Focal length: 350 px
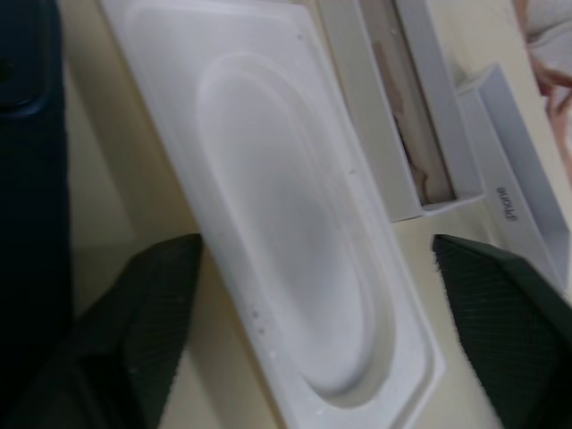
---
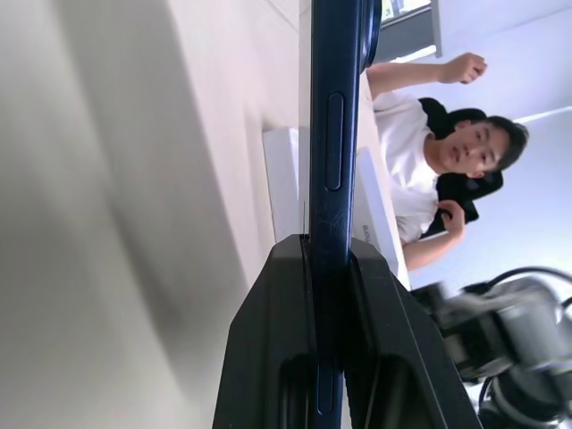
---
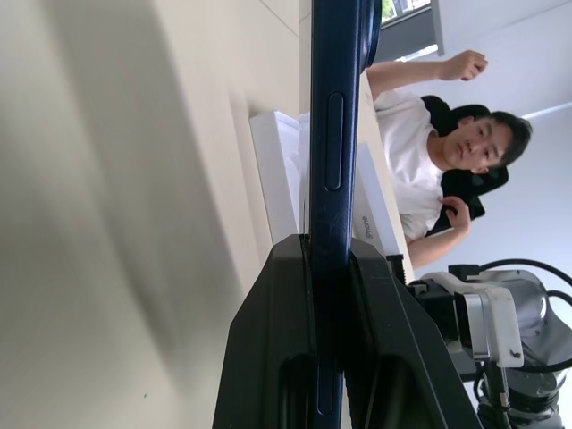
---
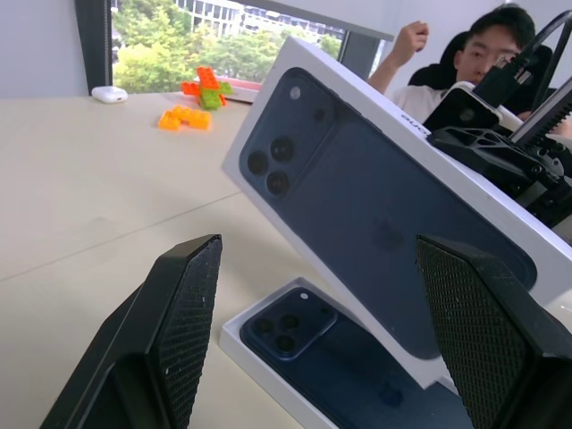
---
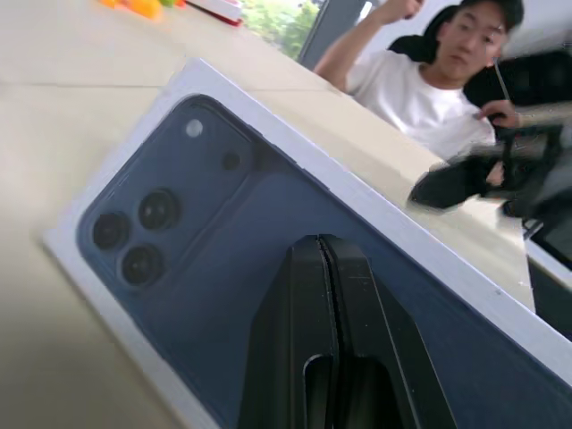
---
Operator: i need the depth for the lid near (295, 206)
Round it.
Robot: ~5 in
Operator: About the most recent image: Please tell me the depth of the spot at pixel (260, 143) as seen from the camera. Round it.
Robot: ~5 in
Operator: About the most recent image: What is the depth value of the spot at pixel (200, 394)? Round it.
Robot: ~4 in
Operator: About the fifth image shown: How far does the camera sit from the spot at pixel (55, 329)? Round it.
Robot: ~5 in
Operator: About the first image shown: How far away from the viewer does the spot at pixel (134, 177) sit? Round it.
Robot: ~4 in
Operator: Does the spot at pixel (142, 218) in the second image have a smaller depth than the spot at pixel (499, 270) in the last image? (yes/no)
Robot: yes
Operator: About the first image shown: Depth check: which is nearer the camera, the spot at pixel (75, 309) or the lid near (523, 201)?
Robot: the spot at pixel (75, 309)
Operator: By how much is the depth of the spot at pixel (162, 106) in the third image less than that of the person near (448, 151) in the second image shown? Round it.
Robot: 34 in
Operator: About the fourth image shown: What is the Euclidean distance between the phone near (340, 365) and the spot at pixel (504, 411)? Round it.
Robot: ~7 in
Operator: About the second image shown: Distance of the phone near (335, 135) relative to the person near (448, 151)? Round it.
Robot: ~42 in
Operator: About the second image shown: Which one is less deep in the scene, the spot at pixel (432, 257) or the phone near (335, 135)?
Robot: the phone near (335, 135)
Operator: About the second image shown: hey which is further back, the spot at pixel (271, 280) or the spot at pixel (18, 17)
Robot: the spot at pixel (18, 17)
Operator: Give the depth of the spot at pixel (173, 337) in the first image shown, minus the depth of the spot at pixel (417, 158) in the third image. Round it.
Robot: -37 in
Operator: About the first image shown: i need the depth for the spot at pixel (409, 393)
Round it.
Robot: ~6 in
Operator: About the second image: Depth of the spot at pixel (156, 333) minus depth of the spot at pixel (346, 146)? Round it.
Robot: ~2 in
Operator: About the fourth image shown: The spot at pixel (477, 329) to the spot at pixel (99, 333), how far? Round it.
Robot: ~3 in
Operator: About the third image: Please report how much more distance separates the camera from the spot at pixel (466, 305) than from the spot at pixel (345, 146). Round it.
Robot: ~7 in
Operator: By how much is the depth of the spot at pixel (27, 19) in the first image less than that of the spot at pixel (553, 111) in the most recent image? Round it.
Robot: 5 in
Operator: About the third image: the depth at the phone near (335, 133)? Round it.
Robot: ~3 in
